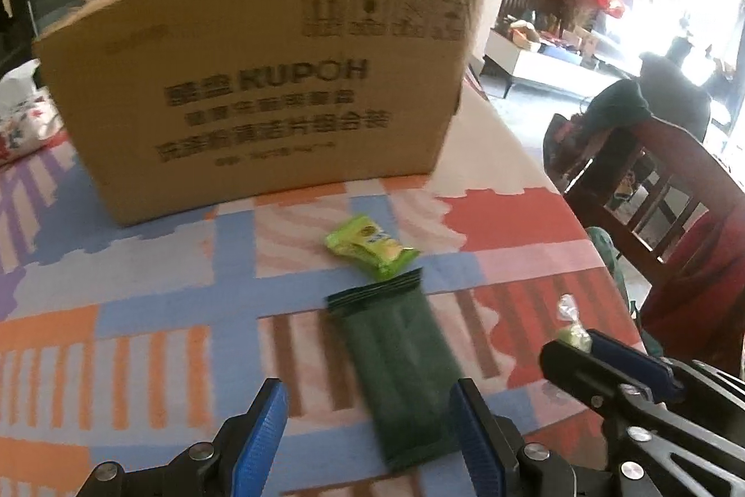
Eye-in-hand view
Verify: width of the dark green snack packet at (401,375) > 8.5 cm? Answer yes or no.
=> no
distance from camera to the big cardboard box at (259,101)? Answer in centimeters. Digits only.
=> 15.0
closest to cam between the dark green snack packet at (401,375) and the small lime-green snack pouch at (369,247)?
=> dark green snack packet
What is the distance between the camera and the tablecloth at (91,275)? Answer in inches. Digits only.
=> 6.8
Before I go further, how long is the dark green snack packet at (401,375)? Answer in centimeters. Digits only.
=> 8.8
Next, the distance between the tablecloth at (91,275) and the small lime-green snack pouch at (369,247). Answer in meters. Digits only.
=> 0.182
